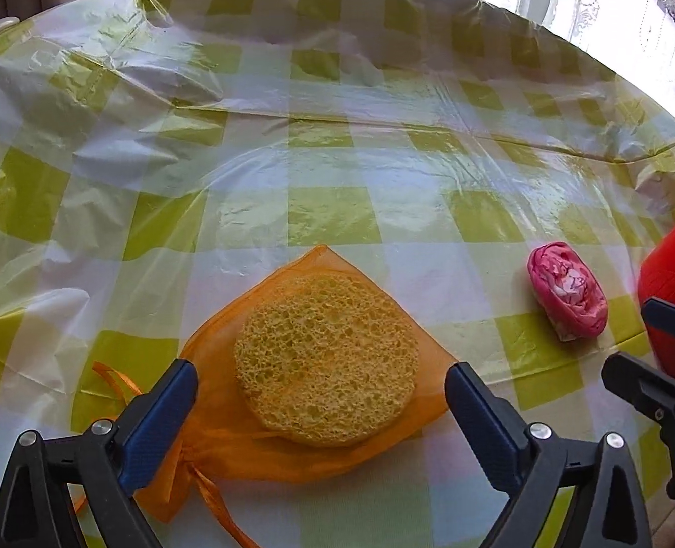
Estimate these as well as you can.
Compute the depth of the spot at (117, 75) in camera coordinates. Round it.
17cm
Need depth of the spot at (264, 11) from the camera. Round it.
27cm
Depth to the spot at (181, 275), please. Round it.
16cm
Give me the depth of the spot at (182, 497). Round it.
9cm
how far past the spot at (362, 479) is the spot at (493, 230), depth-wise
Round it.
9cm
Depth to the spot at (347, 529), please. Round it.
10cm
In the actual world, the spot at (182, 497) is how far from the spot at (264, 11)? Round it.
45cm
